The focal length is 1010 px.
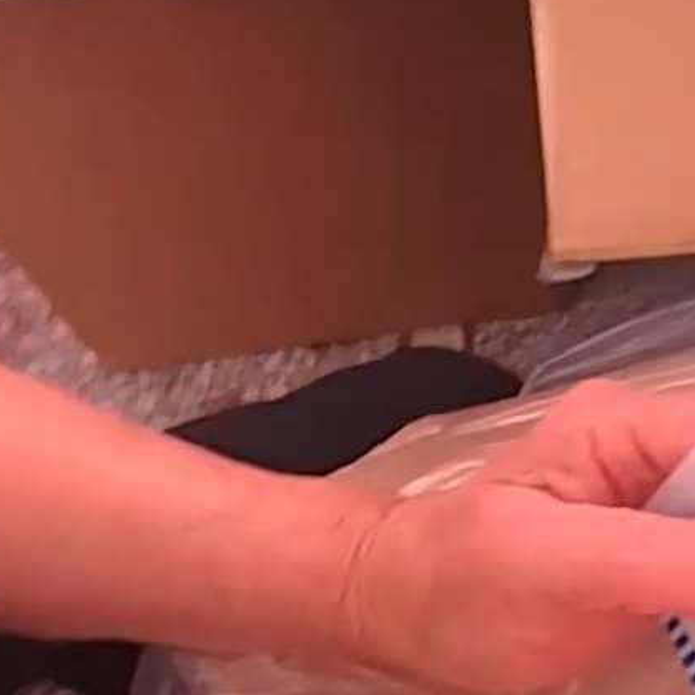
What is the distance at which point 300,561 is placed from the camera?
278 mm

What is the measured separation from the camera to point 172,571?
293mm

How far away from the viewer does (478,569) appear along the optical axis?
0.751 feet

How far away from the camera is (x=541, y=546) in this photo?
0.220m

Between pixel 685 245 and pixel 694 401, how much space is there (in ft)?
0.557

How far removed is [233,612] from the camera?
0.291 metres

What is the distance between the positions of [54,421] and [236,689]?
0.095 metres

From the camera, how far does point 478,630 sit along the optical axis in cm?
23.6

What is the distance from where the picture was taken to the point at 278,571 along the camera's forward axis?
281mm

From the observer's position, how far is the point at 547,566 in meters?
0.219

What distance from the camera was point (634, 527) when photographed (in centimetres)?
21.8

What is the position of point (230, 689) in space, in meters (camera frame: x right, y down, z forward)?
(-0.032, 0.099, 0.324)

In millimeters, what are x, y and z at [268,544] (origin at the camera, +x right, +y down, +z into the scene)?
(-19, 51, 282)

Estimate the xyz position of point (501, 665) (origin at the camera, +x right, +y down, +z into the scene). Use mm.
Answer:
(38, 77, 254)
